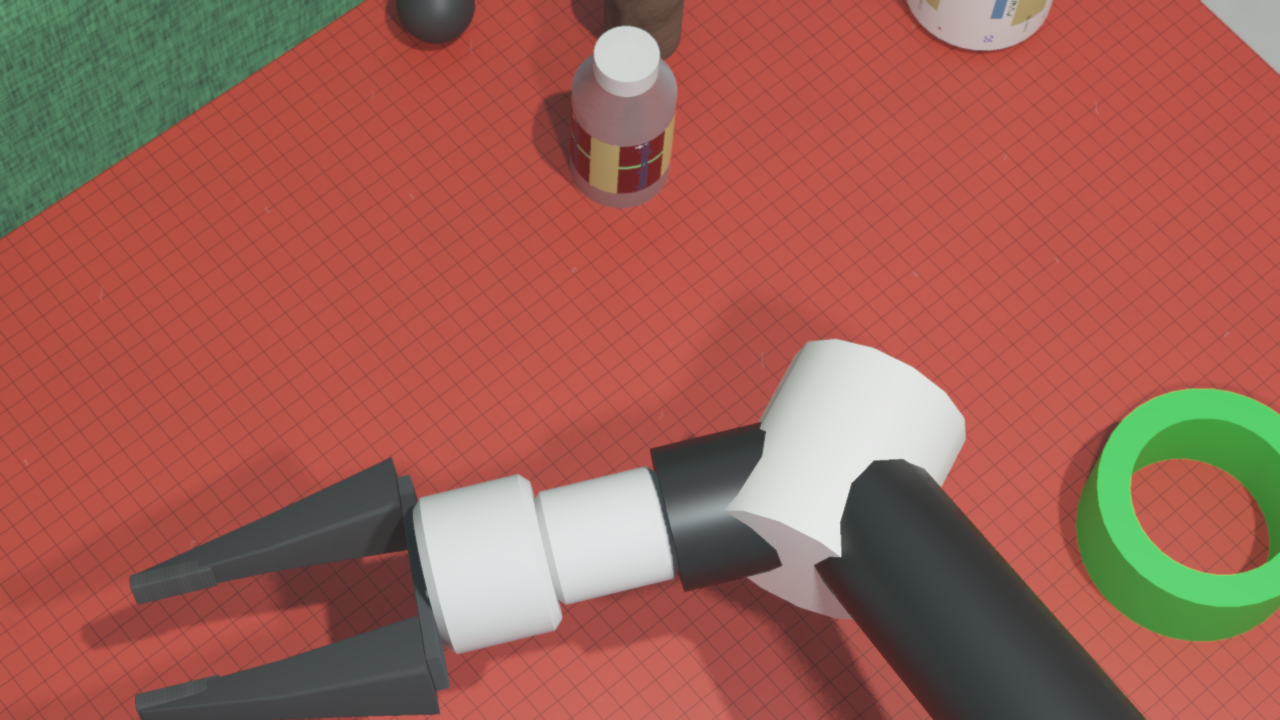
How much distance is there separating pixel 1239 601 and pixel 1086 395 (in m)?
0.14

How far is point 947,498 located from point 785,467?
64 mm

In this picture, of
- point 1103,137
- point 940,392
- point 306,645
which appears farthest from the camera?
point 1103,137

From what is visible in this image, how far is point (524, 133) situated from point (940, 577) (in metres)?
0.41

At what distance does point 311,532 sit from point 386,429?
15.8 cm

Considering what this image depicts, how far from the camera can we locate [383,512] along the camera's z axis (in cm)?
99.8

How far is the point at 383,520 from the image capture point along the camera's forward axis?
100.1cm

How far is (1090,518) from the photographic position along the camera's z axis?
3.660 ft

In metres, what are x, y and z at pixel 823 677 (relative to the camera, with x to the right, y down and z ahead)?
(0.083, 0.143, 1.109)

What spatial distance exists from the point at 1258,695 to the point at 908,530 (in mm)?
272

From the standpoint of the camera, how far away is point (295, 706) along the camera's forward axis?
94.7 centimetres

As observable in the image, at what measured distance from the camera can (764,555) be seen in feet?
3.18

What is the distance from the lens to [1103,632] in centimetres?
112.4

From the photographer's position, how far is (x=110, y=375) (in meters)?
1.16

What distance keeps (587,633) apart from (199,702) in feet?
0.72

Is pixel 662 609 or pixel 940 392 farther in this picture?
pixel 662 609

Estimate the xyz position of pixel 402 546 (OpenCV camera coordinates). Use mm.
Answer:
(-98, 77, 1013)

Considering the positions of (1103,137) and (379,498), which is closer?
(379,498)

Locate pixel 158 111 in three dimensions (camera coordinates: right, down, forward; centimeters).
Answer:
(-33.9, -17.5, 173.0)

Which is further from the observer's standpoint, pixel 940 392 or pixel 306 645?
pixel 306 645

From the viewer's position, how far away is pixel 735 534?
3.155 feet

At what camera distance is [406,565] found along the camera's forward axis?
3.689ft

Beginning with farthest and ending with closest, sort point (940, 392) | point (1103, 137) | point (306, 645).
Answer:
point (1103, 137)
point (306, 645)
point (940, 392)
